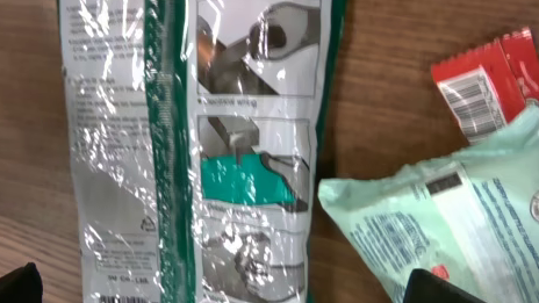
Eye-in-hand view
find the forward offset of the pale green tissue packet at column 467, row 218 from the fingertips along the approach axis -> 3.5 centimeters
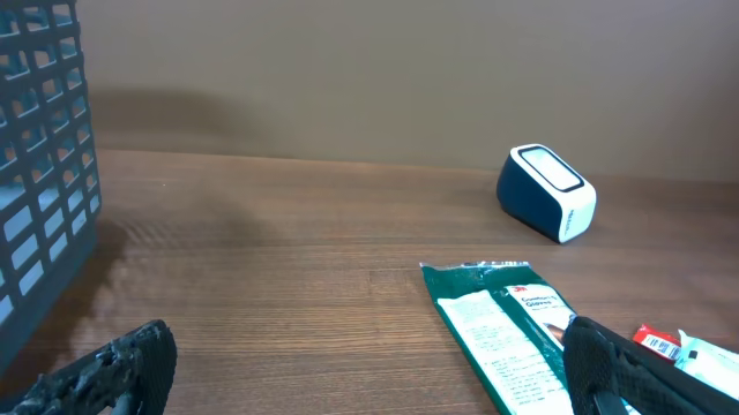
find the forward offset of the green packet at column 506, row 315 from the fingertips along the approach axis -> 18.4 centimeters
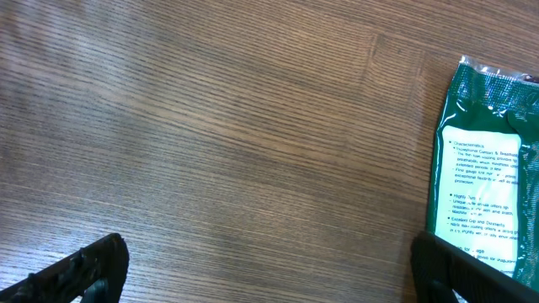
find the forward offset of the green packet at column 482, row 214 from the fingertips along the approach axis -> 7.0 centimeters
